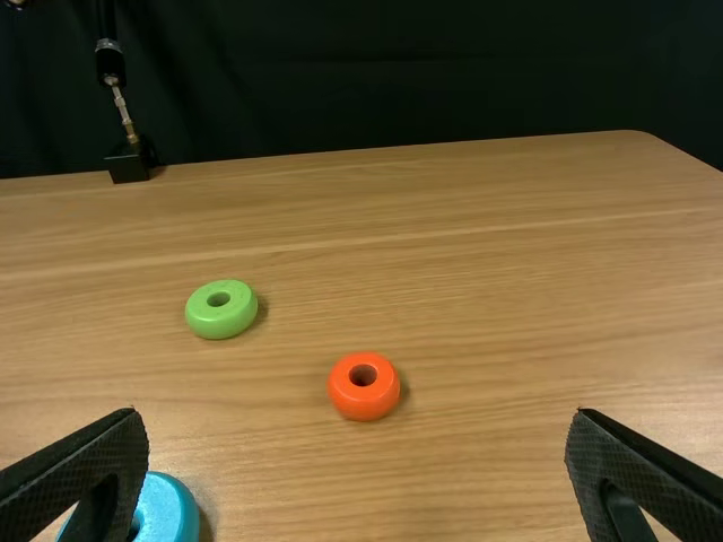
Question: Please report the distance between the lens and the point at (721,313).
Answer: 319 millimetres

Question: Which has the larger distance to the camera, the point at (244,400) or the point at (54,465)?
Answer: the point at (244,400)

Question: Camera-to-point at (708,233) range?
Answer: 403 millimetres

